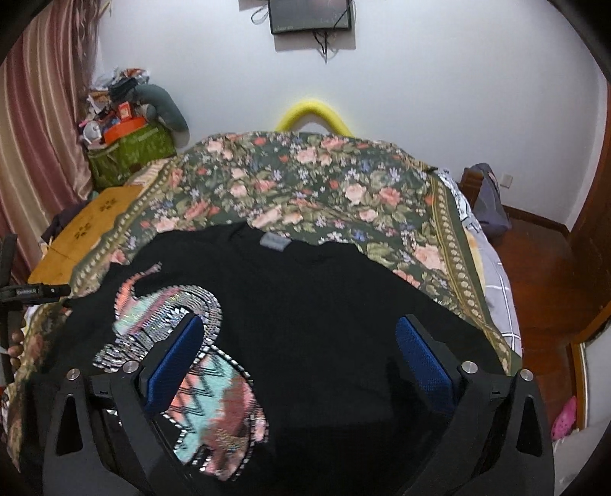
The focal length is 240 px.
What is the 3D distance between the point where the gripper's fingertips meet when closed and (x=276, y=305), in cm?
5.3

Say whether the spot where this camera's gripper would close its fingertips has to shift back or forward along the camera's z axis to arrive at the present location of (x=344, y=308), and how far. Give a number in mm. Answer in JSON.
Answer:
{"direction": "forward", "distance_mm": 50}

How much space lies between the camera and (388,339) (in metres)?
0.16

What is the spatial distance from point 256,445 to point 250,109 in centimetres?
145.3

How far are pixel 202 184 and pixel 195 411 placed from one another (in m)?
0.47

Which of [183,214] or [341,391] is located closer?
[341,391]

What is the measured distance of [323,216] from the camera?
0.31m

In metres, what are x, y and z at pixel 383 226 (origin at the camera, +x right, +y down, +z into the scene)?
(0.138, -0.045, 0.361)

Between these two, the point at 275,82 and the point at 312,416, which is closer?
the point at 312,416

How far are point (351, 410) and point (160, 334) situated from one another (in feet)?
0.52

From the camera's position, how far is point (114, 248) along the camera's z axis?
1.306 ft

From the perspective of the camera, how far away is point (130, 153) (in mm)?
1051

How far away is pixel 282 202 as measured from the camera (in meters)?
0.38

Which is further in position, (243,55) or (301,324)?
(243,55)

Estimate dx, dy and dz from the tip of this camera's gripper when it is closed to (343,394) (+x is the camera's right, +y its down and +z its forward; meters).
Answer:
(0.029, 0.055, 0.003)

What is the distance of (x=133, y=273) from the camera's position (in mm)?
227

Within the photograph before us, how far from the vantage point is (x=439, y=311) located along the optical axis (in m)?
0.18

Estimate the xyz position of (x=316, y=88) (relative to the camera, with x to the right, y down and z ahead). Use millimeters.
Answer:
(93, -866, 1015)

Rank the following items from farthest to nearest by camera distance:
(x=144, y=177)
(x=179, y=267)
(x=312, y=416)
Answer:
(x=144, y=177) → (x=179, y=267) → (x=312, y=416)

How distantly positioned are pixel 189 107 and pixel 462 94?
1615 millimetres

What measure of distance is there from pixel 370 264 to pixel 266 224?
0.548 feet

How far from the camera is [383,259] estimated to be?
0.24 metres

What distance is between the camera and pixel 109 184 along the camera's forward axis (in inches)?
47.63

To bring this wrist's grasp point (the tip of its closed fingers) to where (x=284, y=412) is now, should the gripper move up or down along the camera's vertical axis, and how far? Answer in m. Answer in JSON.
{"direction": "down", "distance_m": 0.065}

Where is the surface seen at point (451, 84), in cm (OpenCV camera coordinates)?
(77.7, -86.3, 77.2)

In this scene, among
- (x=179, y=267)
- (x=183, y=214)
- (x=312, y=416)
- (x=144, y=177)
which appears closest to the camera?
(x=312, y=416)

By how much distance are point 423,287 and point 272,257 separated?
6.05 inches
